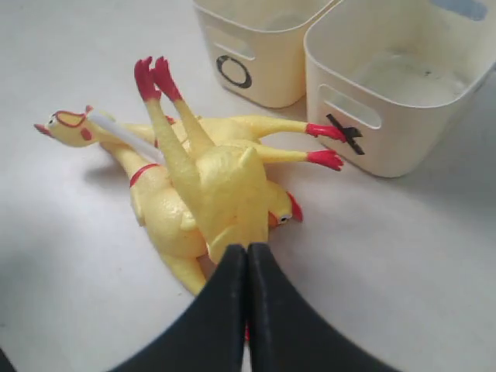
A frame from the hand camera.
Input: Along the viewing direction, how far away is the top chicken at (225, 187)? Answer in cm. Number only.
Output: 33.8
Input: Give the lateral move that would center the gripper on the top chicken at (225, 187). Answer in cm. Number only. Use signs: + is right.
Output: -1.6
